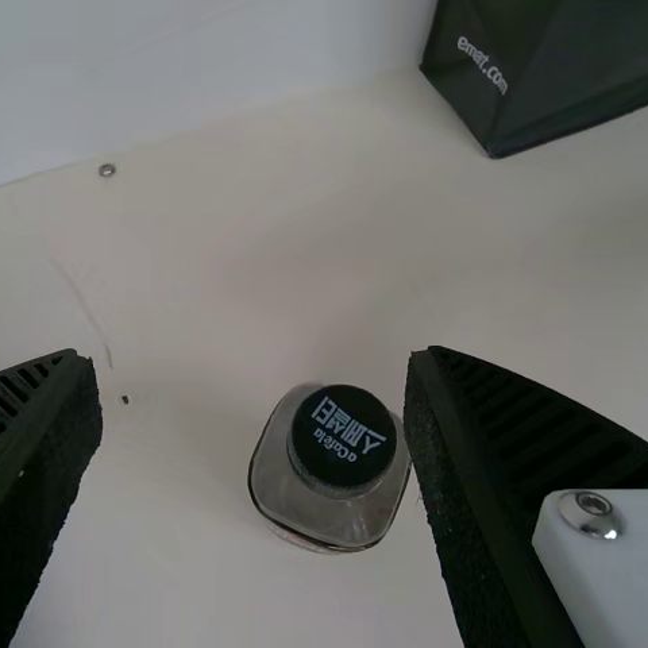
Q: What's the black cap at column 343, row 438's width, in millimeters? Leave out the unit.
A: 36
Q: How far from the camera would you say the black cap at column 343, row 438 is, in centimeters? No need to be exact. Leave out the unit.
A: 19
